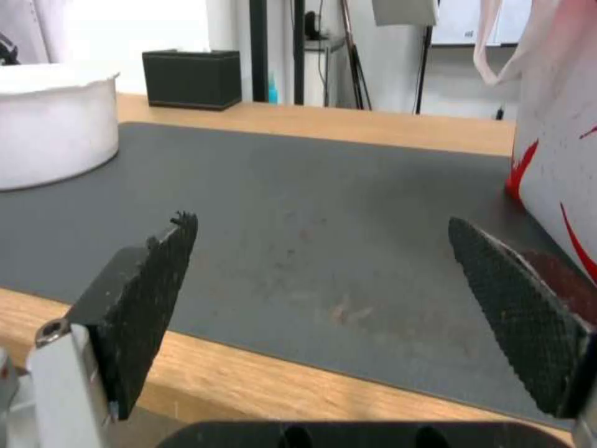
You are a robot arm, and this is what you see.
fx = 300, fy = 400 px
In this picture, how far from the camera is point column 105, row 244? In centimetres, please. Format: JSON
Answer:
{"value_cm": 28.8}
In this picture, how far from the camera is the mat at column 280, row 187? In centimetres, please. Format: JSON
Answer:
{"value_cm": 38.3}
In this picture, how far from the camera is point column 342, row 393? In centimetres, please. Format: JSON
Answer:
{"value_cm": 18.0}
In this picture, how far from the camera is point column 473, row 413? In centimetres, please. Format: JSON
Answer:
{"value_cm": 16.9}
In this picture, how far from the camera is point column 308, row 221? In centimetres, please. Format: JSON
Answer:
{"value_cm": 32.0}
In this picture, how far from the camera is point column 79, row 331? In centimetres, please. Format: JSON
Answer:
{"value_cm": 6.9}
